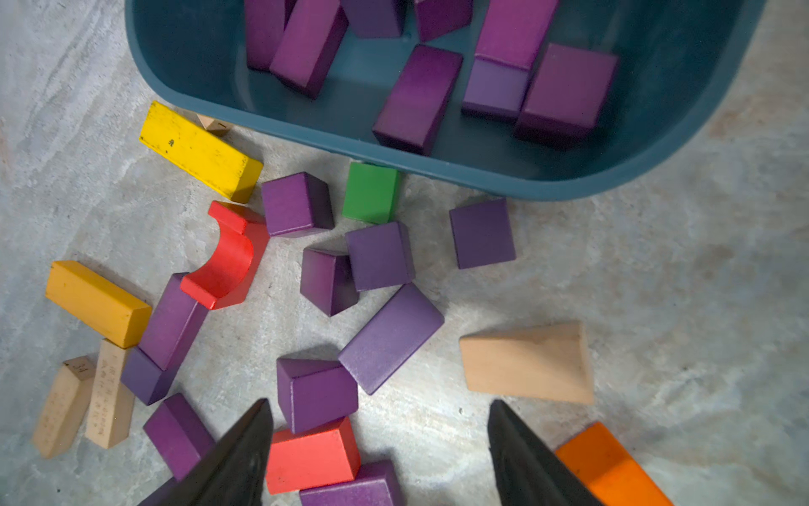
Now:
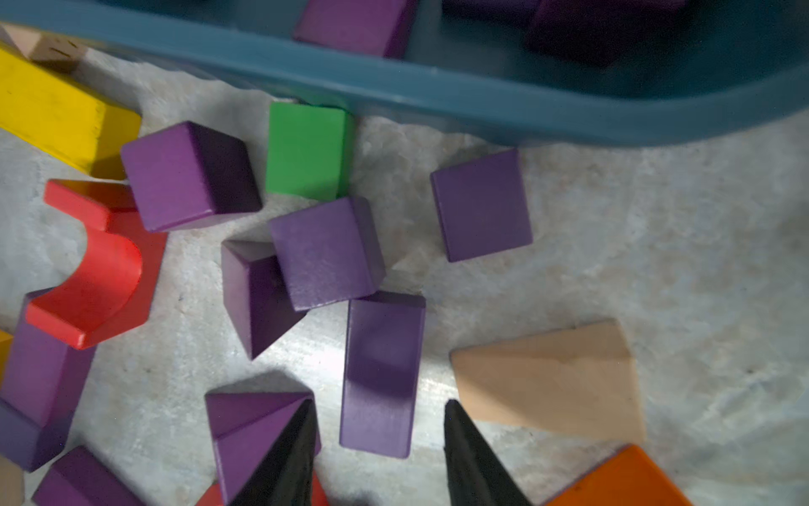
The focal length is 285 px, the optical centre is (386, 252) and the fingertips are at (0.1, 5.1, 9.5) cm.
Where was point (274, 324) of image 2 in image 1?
[342, 300]
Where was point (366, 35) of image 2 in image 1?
[414, 129]
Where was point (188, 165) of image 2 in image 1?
[300, 197]
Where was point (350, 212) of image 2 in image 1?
[397, 231]
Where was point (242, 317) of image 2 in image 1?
[325, 291]
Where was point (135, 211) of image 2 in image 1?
[260, 222]
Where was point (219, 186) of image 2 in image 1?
[314, 211]
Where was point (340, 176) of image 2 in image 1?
[390, 210]
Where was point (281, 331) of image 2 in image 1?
[346, 306]
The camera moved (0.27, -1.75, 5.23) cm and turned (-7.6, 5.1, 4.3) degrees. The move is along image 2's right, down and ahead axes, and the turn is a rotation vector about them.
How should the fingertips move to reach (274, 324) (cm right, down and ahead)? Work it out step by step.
Match in image 1: (342, 300)
Lens distortion: small
Without the rotation = (342, 300) rotated by (7.6, -5.1, -4.3) degrees = (319, 266)
Disparity in y = 266 - 324 = -58 px
Pixels from centre = 266 - 252 = 14 px
Depth = (focal length * move down - pixels from centre * move ahead) / disparity = (285 * (-1.75) - 14 * 5.23) / (-58) = (-498.75 - 73.22) / (-58) = -571.97 / (-58) = 9.9 cm
Right of the camera: about -3.9 cm
Down from the camera: about 2.3 cm
Offset = (right, down, depth) - fingertips = (-3.9, 2.3, 9.9) - (0.1, 5.1, 9.5) = (-4.0, -2.8, 0.4) cm
Would closing now pinch that exact spot? no
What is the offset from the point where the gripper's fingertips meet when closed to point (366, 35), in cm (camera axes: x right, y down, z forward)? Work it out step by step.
Match in image 1: (414, 129)
Lens distortion: small
Without the rotation = (414, 129) rotated by (7.6, -5.1, -4.3) degrees = (378, 81)
Disparity in y = 81 - 35 = 46 px
Pixels from centre = 81 - 252 = -171 px
Depth = (focal length * move down - pixels from centre * move ahead) / disparity = (285 * (-1.75) - (-171) * 5.23) / 46 = (-498.75 - (-894.33)) / 46 = 395.58 / 46 = 8.6 cm
Right of the camera: about -0.6 cm
Down from the camera: about -6.1 cm
Offset = (right, down, depth) - fingertips = (-0.6, -6.1, 8.6) - (0.1, 5.1, 9.5) = (-0.7, -11.2, -0.9) cm
Would closing now pinch that exact spot? no
